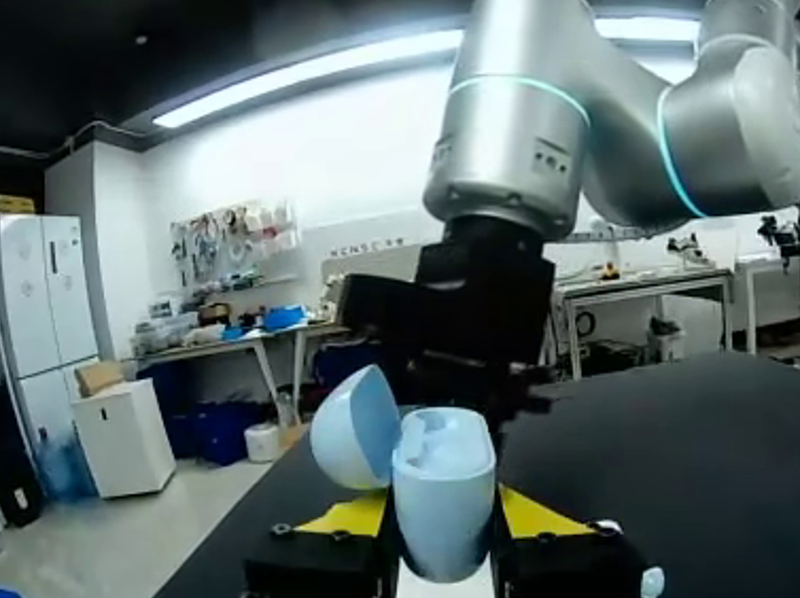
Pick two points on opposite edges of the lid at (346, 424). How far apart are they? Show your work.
Physical size ≈ 2.2 cm
Edges: (313, 419), (397, 434)
Apparent size = √((397 - 313)² + (434 - 419)²) = 85 px
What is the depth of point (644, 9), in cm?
230.2
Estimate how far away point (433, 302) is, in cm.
22.3
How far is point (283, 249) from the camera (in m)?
3.103
